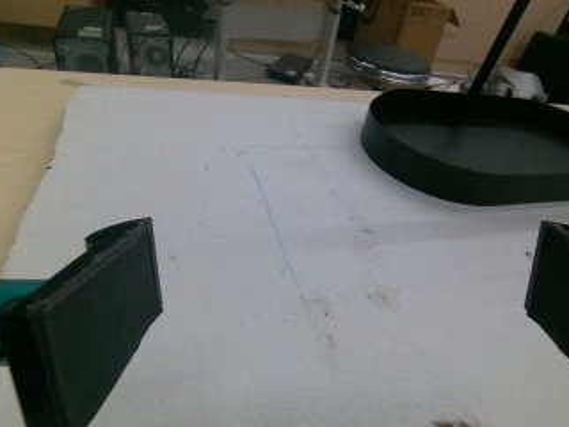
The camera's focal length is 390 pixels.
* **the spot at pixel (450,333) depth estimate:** 7.6 inches
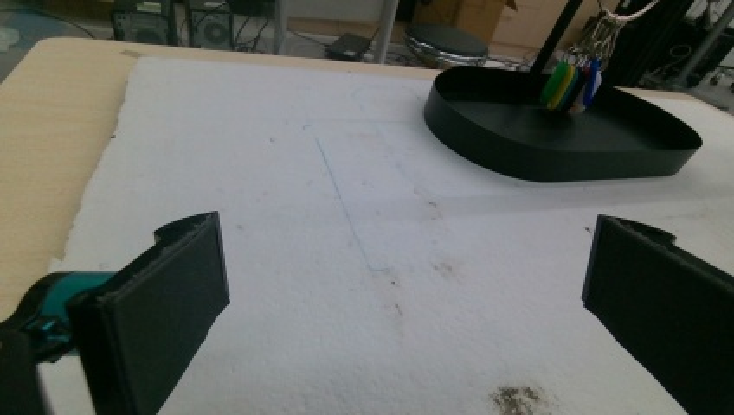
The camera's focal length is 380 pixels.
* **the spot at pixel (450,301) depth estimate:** 7.4 inches
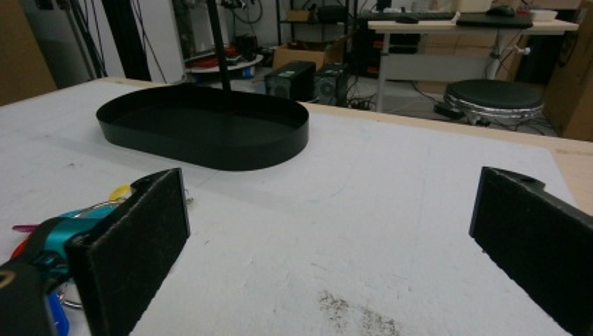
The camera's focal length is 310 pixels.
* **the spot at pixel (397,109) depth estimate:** 81.8 inches
